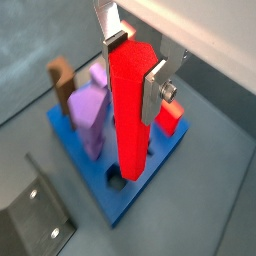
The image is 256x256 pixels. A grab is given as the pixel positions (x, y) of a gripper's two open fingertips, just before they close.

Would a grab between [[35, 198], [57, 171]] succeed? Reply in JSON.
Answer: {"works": true}

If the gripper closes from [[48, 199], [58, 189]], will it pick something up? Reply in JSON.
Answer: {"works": true}

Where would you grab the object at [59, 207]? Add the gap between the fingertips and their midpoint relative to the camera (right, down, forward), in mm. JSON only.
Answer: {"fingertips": [[46, 202], [60, 187]], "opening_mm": 31, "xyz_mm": [-134, 94, 291]}

